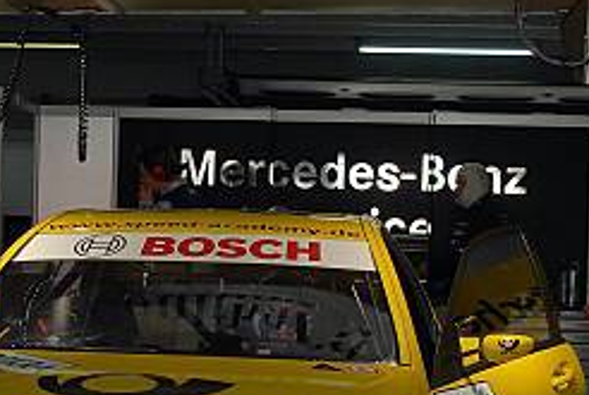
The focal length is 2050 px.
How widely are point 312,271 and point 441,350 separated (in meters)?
0.52

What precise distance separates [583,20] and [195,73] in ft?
48.7

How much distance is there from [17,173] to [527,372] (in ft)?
54.7

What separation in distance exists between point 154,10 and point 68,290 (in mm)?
2392

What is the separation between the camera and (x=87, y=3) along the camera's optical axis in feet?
27.2

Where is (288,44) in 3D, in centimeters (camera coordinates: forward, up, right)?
(2166, 160, -7)

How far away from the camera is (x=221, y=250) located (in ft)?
21.2

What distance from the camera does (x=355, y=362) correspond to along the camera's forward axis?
5.99 m

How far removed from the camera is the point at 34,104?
41.4 ft

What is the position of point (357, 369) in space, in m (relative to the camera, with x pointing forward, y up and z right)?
(5.86, -0.49, 0.18)

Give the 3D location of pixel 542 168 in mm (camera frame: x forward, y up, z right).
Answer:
(12874, 175, 1534)

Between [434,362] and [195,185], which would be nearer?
[434,362]

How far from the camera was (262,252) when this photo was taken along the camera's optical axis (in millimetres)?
6463

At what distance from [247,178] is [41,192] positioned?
134cm

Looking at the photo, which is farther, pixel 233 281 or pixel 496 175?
pixel 496 175

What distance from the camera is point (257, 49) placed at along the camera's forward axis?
21.6 m

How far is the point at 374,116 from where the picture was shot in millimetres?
12969

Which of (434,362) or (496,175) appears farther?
(496,175)

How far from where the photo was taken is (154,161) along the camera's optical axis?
10618 millimetres

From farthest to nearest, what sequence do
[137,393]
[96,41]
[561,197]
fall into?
1. [96,41]
2. [561,197]
3. [137,393]

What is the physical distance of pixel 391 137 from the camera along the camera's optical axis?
13.0m

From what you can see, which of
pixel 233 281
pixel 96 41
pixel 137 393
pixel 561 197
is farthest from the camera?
pixel 96 41

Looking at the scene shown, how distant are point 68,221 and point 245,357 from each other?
1083mm
